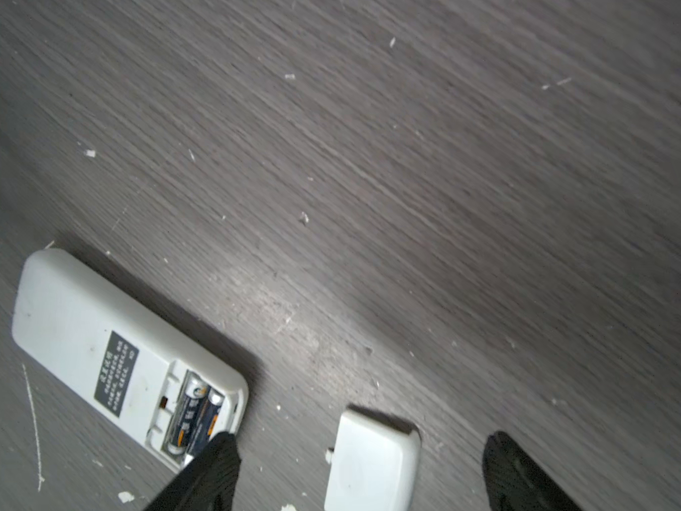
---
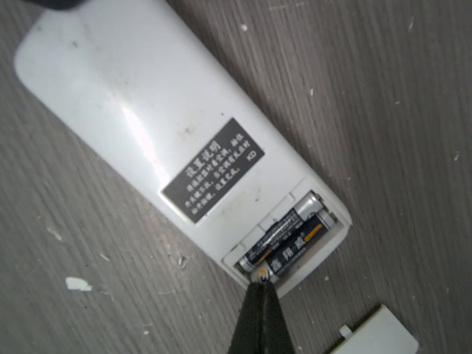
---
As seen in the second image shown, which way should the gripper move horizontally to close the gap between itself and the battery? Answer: right
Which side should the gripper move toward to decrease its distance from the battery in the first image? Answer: left
